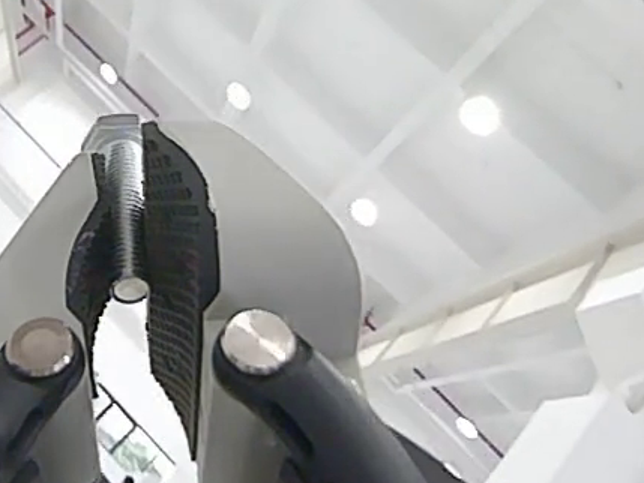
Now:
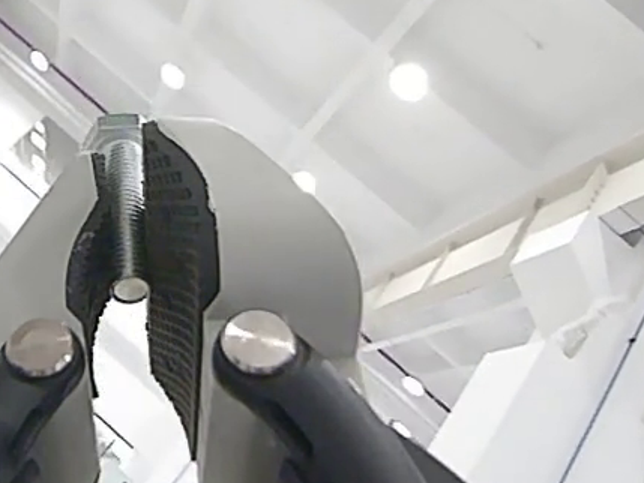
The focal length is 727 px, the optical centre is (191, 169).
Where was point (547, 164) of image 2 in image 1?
[619, 207]
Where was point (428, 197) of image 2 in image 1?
[493, 233]
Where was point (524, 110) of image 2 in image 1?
[598, 150]
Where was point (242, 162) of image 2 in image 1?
moved
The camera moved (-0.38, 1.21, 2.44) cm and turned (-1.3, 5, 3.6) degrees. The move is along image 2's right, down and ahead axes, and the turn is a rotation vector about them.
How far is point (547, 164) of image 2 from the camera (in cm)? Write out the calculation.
In image 1: (619, 207)
Lens distortion: too large to triangulate
Depth by eye ≈ 412.1 cm
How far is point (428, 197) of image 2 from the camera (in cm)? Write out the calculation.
In image 1: (493, 233)
Lens distortion: small
Without the rotation = (493, 233) rotated by (1.3, -5, -3.6) degrees = (423, 198)
Shift in x = 423 − 428 = -5 px, too small to triangulate
Depth by eye ≈ 504.5 cm
